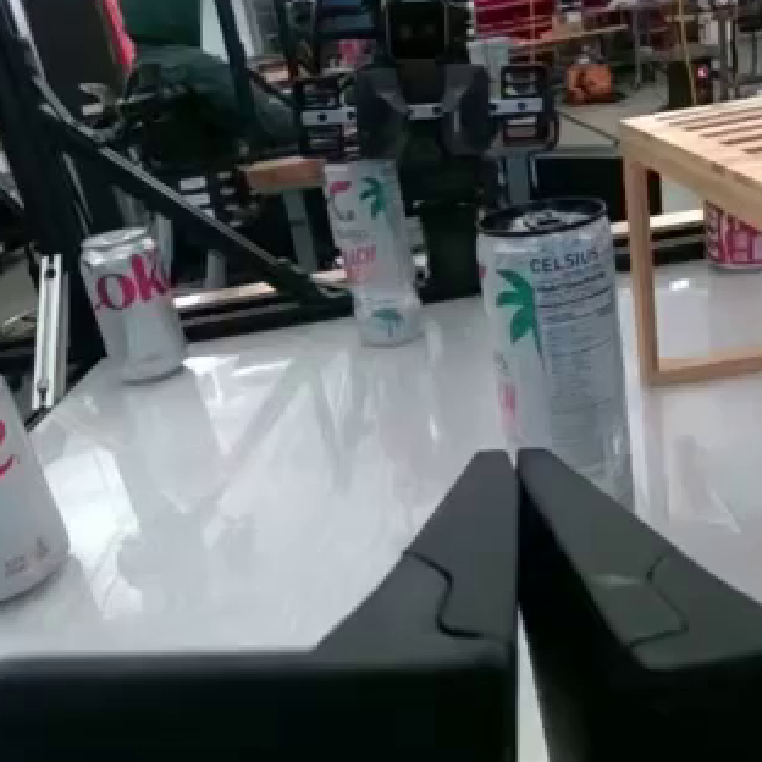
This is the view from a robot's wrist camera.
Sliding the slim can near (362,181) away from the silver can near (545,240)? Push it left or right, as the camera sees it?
left

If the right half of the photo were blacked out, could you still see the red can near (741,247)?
no

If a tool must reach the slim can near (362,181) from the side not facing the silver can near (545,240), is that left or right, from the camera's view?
left

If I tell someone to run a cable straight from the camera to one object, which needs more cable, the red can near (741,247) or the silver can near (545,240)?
the red can

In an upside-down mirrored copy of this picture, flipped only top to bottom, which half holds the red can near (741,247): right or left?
right

